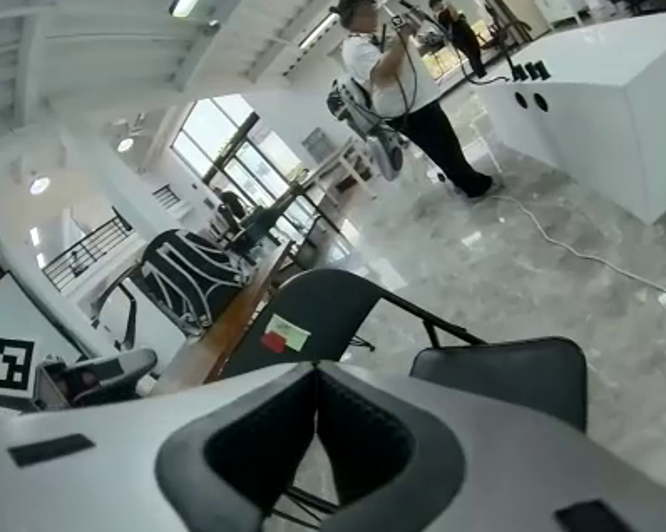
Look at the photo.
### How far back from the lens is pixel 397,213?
Approx. 7.8 feet

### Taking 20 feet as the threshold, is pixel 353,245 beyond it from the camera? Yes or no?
No

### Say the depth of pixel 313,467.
Approx. 3.3 feet

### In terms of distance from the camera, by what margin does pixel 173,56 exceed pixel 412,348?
Approx. 2.6 feet

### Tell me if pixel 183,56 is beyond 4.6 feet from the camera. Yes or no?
Yes

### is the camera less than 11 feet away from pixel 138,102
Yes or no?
Yes

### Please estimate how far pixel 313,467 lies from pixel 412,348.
Approx. 2.4 feet

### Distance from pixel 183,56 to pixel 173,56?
Approx. 0.5 feet

